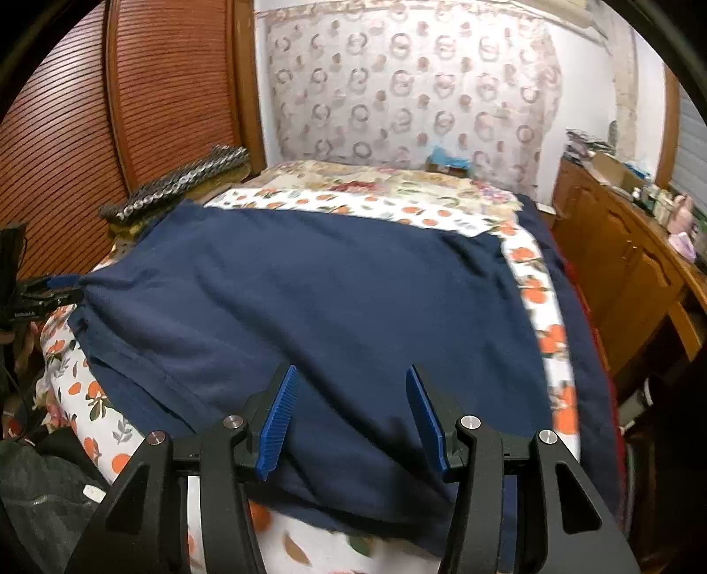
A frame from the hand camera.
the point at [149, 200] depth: 0.3 m.
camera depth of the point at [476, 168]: 1.7 m.
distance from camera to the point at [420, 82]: 1.4 m.
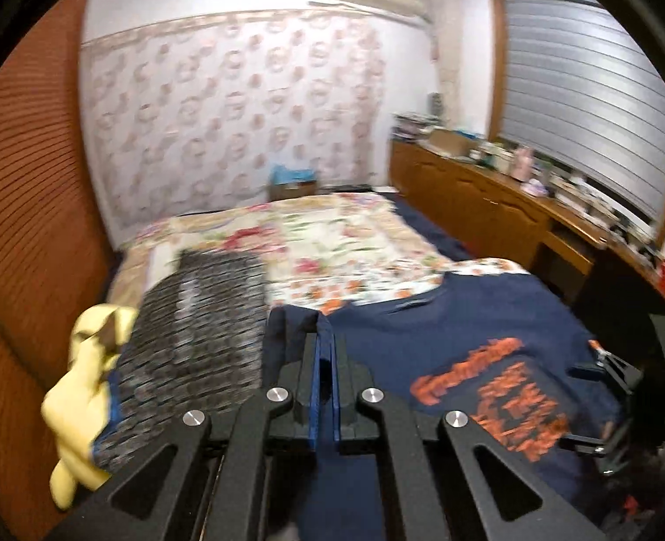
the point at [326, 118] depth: 1.8 m.
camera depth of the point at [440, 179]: 1.7 m.
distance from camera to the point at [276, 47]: 1.3 m.
